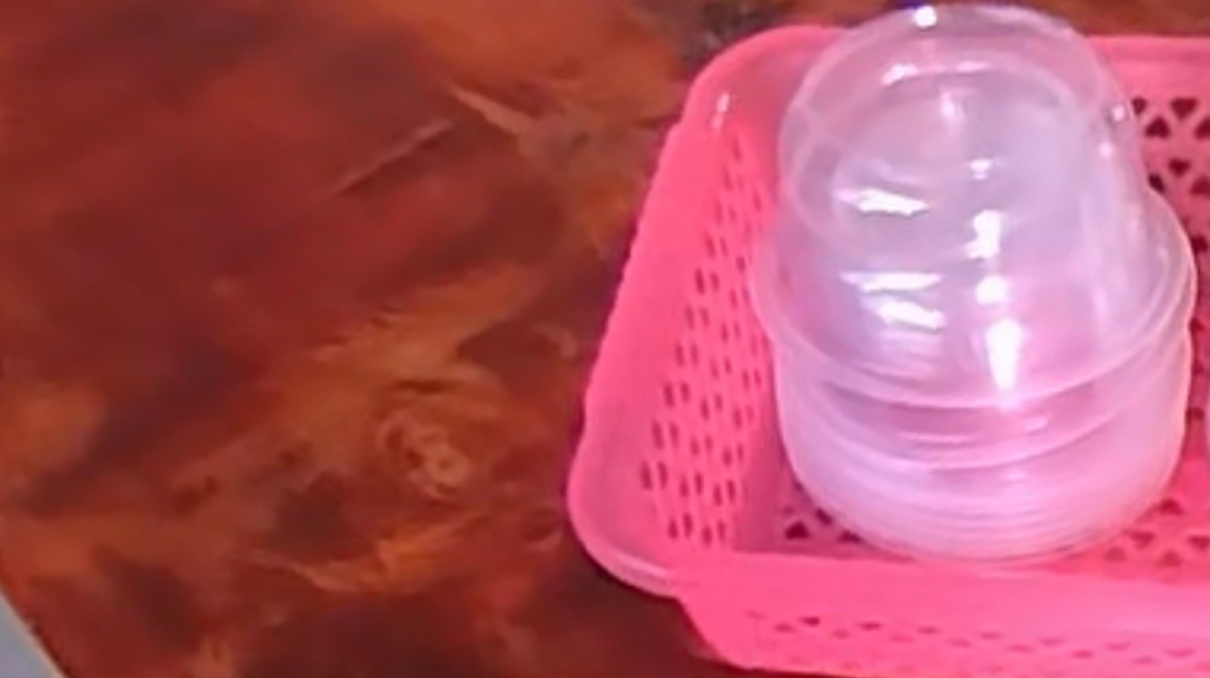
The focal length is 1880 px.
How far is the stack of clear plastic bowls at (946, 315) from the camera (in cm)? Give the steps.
Edges: (975, 2), (975, 562)
True size ≈ 15.3 cm
Size in the image = 562 − 2 = 560 px
Distance = focal length × true size / size in the image = 1880 × 15.3 / 560 = 51.4 cm
